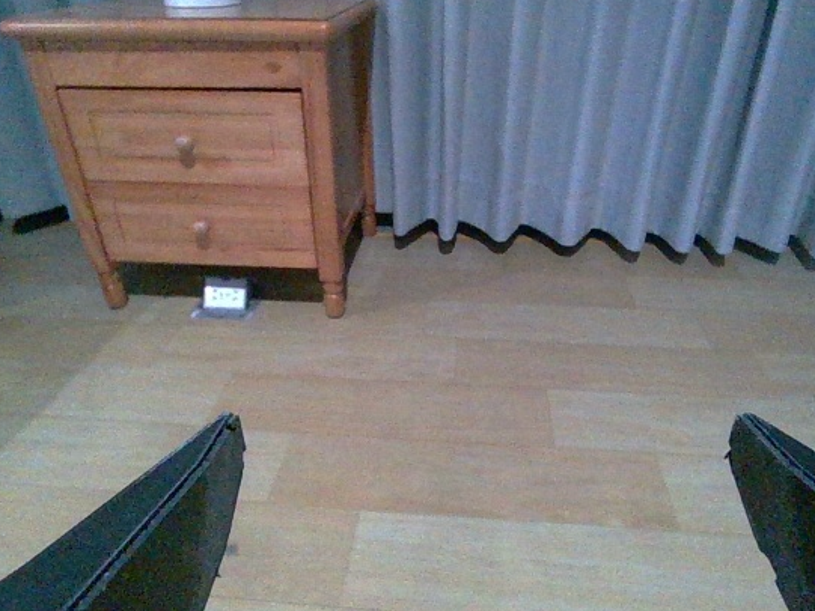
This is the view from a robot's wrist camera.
What depth would a depth sensor at the camera report for the drawer at pixel (134, 136), in millimeters? Reply in plain English.
=> 908 millimetres, roughly.
Let's figure out how wide the drawer at pixel (134, 136) is. (in millimeters) Reply in plain English.
=> Probably around 138 millimetres.
Compute the real length of the drawer at pixel (134, 136). (in millimeters) Reply in plain English.
=> That's around 363 millimetres.
